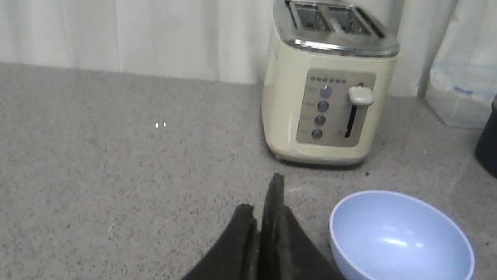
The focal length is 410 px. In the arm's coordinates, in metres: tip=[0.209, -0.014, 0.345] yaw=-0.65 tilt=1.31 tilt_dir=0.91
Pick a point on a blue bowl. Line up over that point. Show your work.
Blue bowl: pixel (405, 256)
Going straight down, the gripper lands: below the picture
Offset right in the picture ≈ 0.167 m
Offset up in the picture ≈ 0.206 m
Picture right, in the arm's axes = (cos(yaw), sin(yaw)) = (cos(-0.65), sin(-0.65)) = (0.796, -0.605)
Picture up, in the arm's axes = (-sin(yaw), cos(yaw)) = (0.605, 0.796)
Move = offset right * picture right + offset up * picture up = 0.167 * (0.796, -0.605) + 0.206 * (0.605, 0.796) = (0.258, 0.063) m
New position = tip + move = (0.209, -0.014) + (0.258, 0.063) = (0.467, 0.049) m
Length of the move = sqrt(0.258^2 + 0.063^2) = 0.266 m
Lined up before moving (within 0.02 m)? 0.266 >= 0.02, so no
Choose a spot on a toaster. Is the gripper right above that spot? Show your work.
Toaster: pixel (331, 52)
Going straight down, the gripper lands: below the picture
Offset right in the picture ≈ 0.083 m
Offset up in the picture ≈ 0.361 m
Picture right, in the arm's axes = (cos(yaw), sin(yaw)) = (cos(-0.65), sin(-0.65)) = (0.796, -0.605)
Picture up, in the arm's axes = (-sin(yaw), cos(yaw)) = (0.605, 0.796)
Move = offset right * picture right + offset up * picture up = 0.083 * (0.796, -0.605) + 0.361 * (0.605, 0.796) = (0.284, 0.237) m
New position = tip + move = (0.209, -0.014) + (0.284, 0.237) = (0.493, 0.223) m
Length of the move = sqrt(0.284^2 + 0.237^2) = 0.370 m
Lined up (within 0.02 m)? 0.370 >= 0.02, so no
